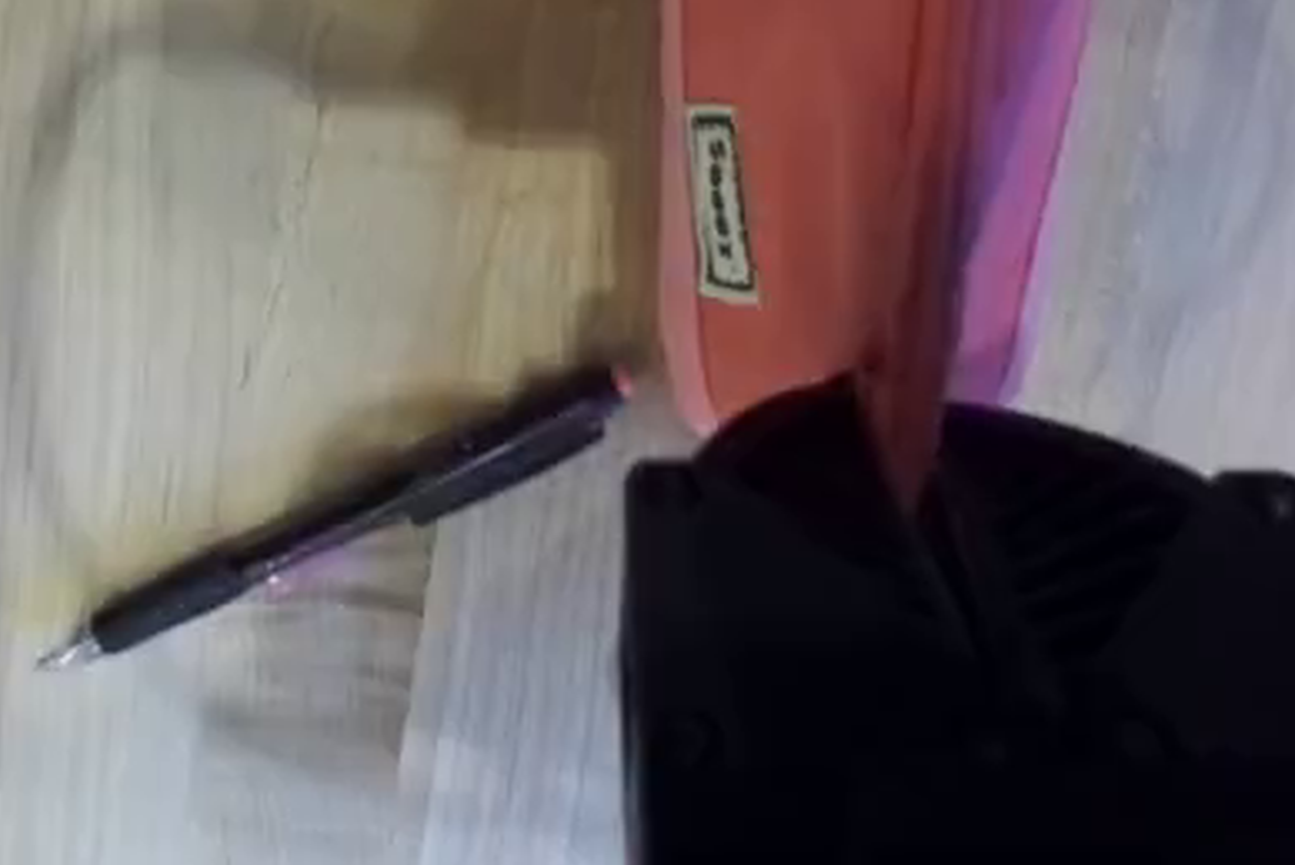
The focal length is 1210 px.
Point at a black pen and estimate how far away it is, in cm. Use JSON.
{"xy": [345, 515], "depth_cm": 27.0}
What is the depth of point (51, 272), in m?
0.266
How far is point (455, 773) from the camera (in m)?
0.284
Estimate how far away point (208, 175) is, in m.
0.264
